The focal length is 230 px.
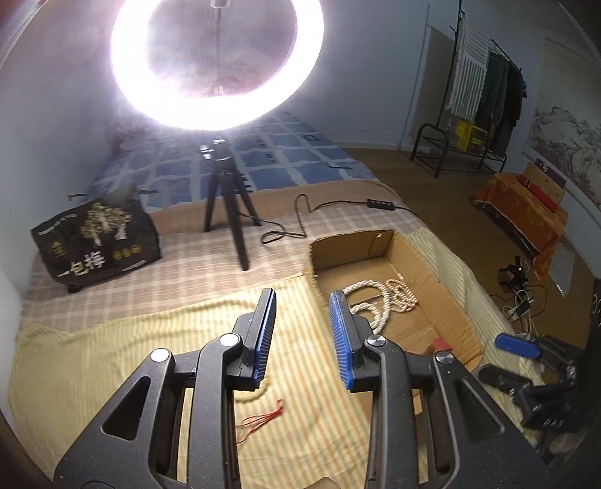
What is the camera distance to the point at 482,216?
124.7cm

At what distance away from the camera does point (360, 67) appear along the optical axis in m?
1.354

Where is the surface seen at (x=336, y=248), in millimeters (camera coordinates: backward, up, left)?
(-357, -17, -55)

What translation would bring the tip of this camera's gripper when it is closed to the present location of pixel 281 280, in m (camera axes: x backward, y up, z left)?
(-0.222, -0.031, 0.030)

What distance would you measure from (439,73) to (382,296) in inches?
90.94

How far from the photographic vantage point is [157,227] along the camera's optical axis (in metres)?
0.419

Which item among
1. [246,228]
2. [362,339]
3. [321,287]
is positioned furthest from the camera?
[246,228]

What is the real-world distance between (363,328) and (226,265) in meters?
0.319

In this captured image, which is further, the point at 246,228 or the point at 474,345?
the point at 246,228

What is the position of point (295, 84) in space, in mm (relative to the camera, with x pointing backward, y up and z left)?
(-261, 203, 7)

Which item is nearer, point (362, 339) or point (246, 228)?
point (362, 339)

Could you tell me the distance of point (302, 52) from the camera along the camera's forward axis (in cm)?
22.9

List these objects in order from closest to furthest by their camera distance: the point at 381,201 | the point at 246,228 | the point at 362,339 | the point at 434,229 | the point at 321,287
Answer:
the point at 362,339 → the point at 321,287 → the point at 246,228 → the point at 381,201 → the point at 434,229

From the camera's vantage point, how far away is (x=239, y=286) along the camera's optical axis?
1.115 ft

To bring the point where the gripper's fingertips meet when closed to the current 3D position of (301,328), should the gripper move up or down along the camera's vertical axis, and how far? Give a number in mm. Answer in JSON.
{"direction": "down", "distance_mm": 87}

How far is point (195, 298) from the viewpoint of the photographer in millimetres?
312

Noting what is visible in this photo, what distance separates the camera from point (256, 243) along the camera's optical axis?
415mm

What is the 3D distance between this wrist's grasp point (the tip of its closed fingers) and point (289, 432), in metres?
0.193

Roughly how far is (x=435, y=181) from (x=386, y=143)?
0.616 metres

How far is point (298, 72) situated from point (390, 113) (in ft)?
6.113

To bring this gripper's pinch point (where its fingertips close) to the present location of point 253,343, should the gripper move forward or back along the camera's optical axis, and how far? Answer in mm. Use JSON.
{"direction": "back", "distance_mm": 53}

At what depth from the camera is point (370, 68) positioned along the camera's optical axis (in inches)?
54.11

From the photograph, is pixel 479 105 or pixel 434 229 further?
pixel 479 105

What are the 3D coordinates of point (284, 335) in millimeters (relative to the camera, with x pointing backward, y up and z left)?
(-287, -129, 22)

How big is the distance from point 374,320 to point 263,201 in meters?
0.347

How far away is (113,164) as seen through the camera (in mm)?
692

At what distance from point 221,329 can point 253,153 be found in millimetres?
648
